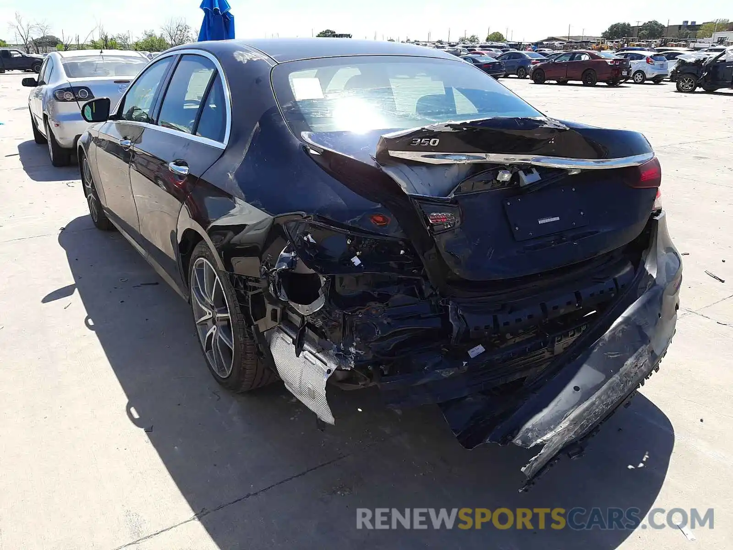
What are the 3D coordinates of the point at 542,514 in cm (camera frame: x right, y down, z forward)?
(71, 97, 229)

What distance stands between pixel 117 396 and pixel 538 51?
190 ft

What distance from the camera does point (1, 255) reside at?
5086 millimetres

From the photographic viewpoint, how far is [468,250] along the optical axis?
2.10 meters

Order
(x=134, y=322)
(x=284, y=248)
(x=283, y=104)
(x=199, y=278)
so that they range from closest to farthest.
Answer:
1. (x=284, y=248)
2. (x=283, y=104)
3. (x=199, y=278)
4. (x=134, y=322)

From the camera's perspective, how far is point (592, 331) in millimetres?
2268

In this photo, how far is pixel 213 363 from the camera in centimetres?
313

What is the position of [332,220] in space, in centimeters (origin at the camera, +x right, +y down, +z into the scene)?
(-12, -20, 208)

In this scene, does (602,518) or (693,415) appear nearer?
(602,518)

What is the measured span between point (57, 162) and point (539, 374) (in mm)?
8697

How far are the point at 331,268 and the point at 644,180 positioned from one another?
148cm

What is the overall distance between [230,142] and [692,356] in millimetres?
2885

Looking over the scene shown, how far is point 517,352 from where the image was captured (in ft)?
7.13

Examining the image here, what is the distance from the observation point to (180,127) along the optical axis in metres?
3.28

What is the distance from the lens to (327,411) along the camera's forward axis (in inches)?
85.0

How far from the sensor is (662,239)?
8.70ft

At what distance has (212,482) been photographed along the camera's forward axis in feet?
8.04

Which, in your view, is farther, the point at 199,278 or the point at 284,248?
the point at 199,278

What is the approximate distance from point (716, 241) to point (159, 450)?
499 centimetres

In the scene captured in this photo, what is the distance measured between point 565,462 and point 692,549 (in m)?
0.60

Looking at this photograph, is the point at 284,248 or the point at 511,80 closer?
the point at 284,248

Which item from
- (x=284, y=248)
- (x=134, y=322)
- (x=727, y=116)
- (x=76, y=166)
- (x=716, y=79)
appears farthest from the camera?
(x=716, y=79)

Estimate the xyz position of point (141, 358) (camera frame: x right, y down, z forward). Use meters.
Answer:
(-1.36, 0.50, 3.43)
